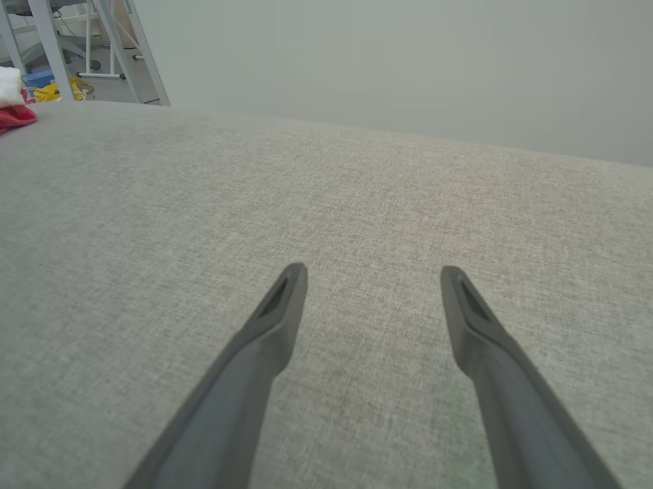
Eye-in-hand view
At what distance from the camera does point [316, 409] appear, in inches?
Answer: 4.0 in
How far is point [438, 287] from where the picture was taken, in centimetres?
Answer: 13.3 cm
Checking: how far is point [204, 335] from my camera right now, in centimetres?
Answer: 12.7 cm
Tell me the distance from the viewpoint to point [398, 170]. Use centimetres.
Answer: 21.5 cm
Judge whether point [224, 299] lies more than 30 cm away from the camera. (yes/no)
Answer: no
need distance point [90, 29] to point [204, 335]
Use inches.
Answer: 117.3 in
